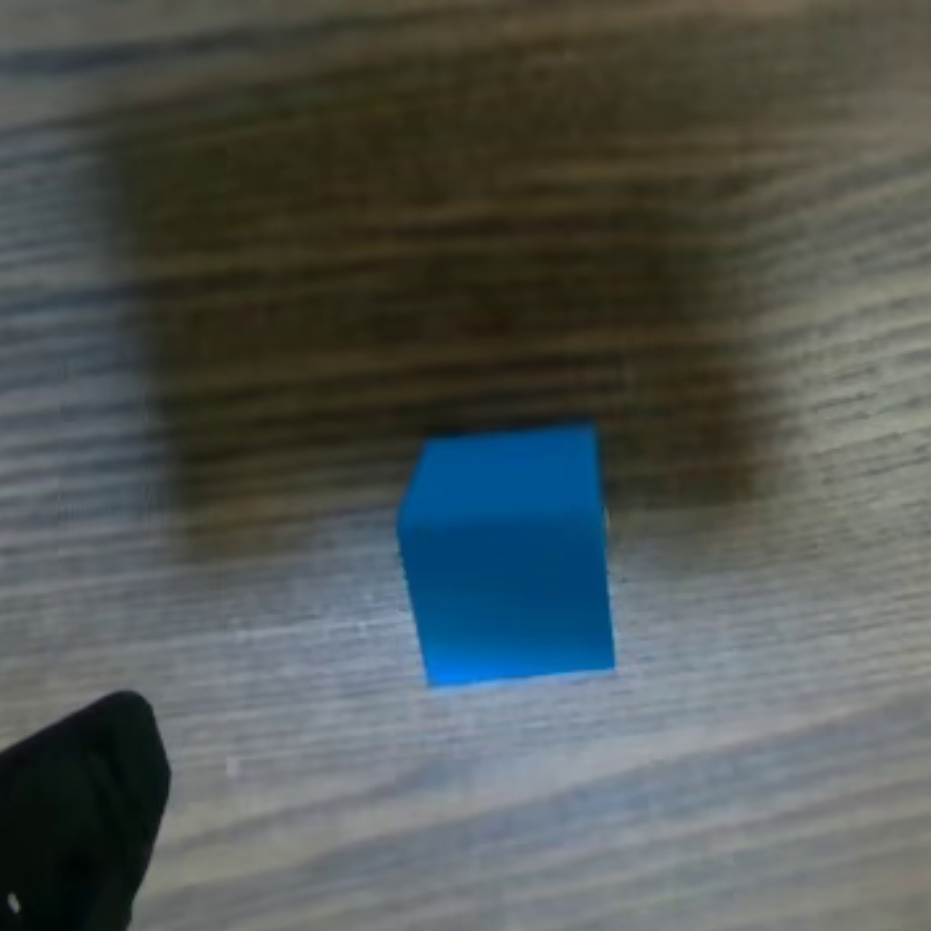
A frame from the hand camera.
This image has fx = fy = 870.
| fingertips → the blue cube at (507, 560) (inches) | 0.9 |
